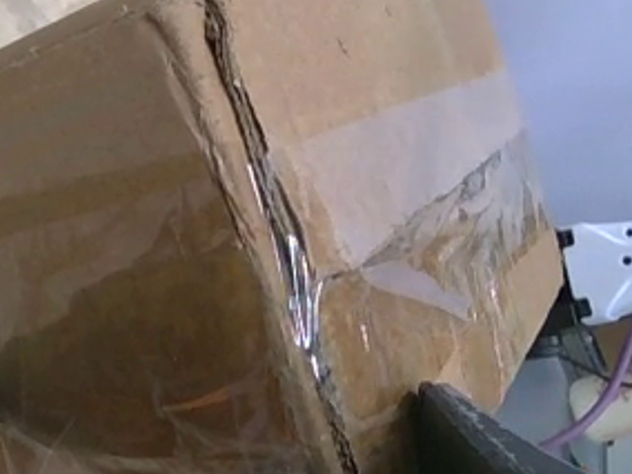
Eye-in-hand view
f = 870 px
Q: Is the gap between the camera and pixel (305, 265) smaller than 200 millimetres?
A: Yep.
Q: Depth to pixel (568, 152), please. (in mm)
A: 897
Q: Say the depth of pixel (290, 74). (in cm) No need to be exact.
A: 13
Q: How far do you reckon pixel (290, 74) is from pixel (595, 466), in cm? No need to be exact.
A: 110
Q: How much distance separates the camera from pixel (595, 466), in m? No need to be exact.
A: 1.12
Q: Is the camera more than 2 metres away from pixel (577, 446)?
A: Nope.
